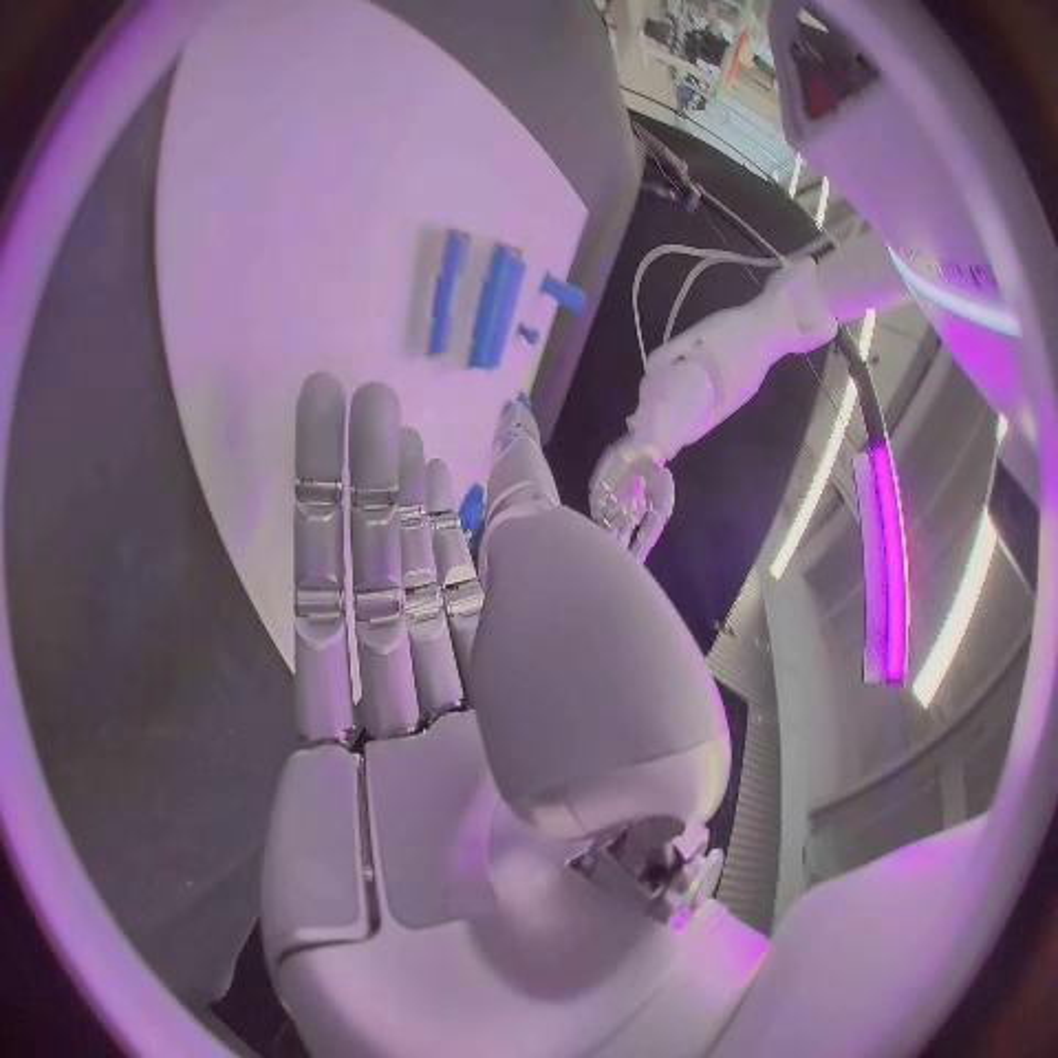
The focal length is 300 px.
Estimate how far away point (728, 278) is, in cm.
50.0
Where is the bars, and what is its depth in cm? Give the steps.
Location: (494, 305)
Endpoints: (481, 366), (511, 249)
Apparent size = sqrt((511 - 481)^2 + (366 - 249)^2) = 121 px
Physical size ≈ 6.4 cm
Distance from the camera = focal length * physical size / apparent size = 300 * 6.4 / 121 = 15.9 cm
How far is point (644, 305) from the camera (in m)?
0.604
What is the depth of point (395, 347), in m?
0.132
